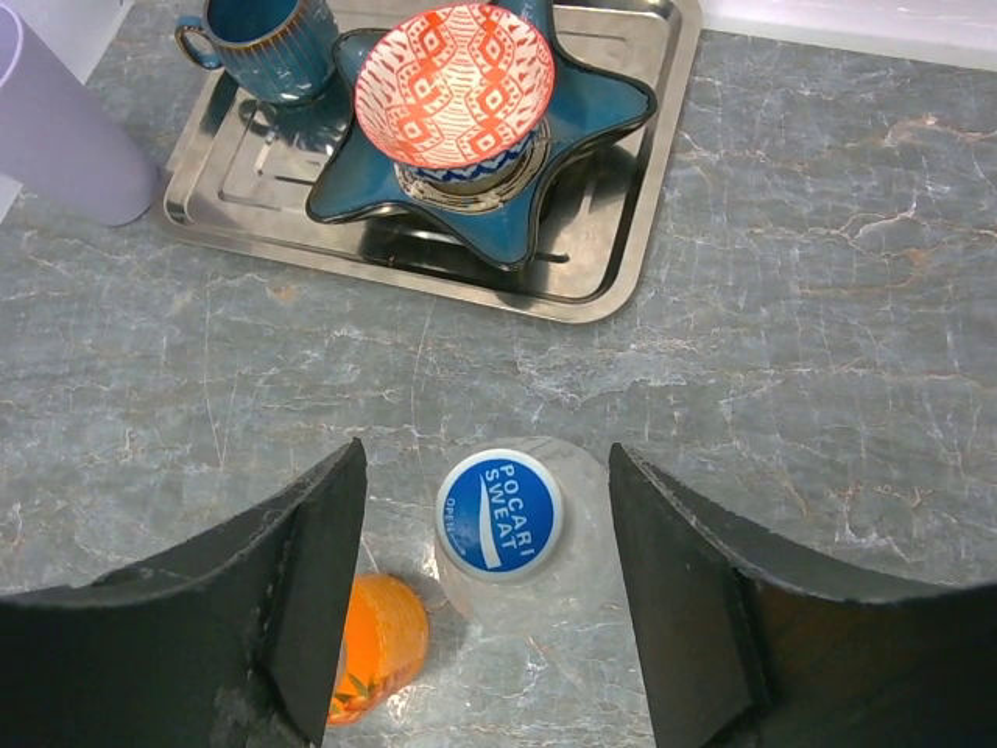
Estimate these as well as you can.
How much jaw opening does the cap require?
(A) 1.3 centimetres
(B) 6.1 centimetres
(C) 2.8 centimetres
C

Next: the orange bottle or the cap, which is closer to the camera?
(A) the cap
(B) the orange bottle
A

